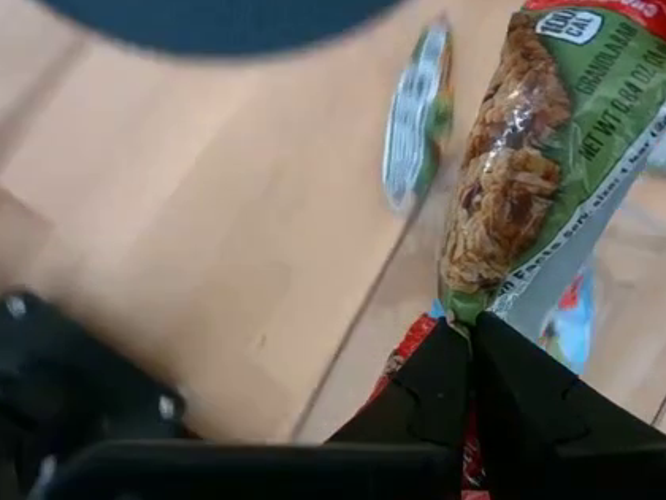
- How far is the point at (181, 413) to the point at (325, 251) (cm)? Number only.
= 13.4
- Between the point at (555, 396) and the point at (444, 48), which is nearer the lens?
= point at (555, 396)
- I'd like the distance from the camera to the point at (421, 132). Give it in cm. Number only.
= 31.4
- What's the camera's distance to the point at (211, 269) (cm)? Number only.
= 34.4
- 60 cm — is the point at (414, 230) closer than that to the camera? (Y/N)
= Y
